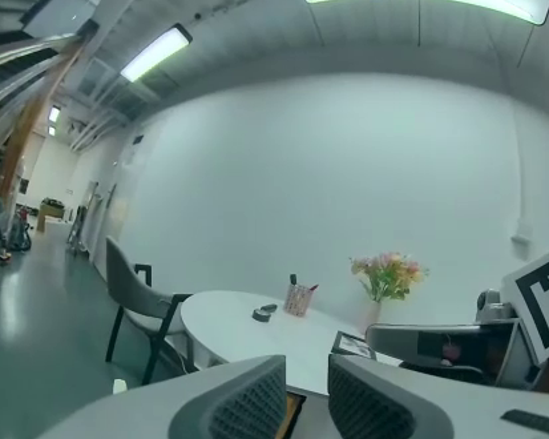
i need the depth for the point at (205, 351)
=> approximately 0.302 m
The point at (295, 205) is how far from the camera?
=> approximately 1.056 m
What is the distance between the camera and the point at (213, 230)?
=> approximately 1.291 m
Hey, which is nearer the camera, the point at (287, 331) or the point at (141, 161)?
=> the point at (287, 331)
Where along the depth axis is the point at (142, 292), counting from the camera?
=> approximately 0.770 m
